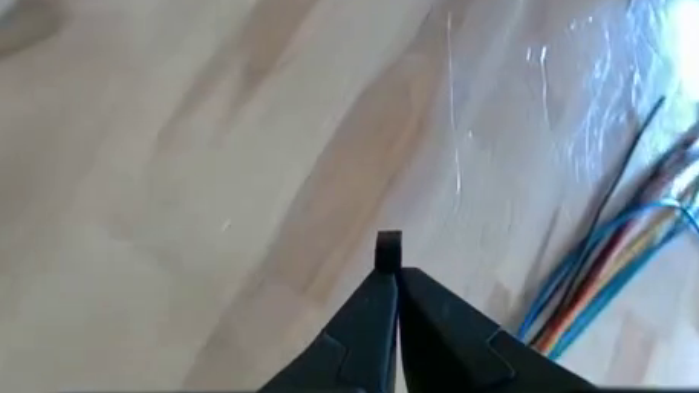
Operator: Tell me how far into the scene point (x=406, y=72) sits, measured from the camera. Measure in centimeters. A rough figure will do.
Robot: 18
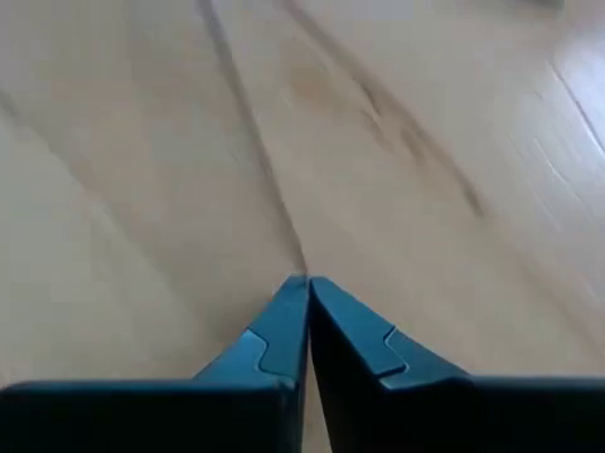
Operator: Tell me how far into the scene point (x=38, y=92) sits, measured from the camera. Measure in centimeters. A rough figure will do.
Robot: 12
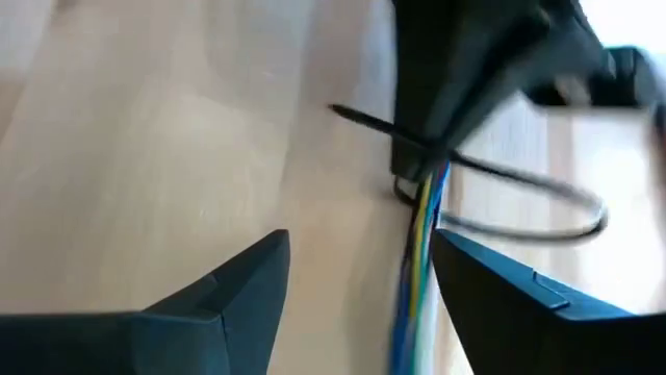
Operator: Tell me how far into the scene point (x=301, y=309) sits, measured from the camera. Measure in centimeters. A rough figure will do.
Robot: 13
